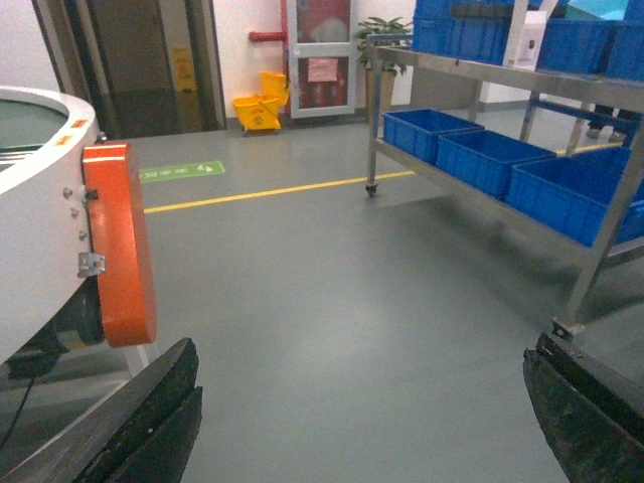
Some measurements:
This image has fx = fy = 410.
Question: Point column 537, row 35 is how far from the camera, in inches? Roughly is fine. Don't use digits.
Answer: Fifty-nine inches.

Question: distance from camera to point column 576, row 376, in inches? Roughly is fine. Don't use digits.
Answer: Three inches.

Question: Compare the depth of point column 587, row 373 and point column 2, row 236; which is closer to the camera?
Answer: Point column 587, row 373.

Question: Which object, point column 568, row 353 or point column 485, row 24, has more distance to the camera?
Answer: Point column 485, row 24.

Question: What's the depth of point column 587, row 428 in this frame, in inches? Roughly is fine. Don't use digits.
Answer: Three inches.

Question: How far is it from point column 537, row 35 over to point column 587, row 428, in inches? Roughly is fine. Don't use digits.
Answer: Seventy-one inches.

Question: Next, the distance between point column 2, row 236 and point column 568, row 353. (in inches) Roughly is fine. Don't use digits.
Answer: Thirty inches.

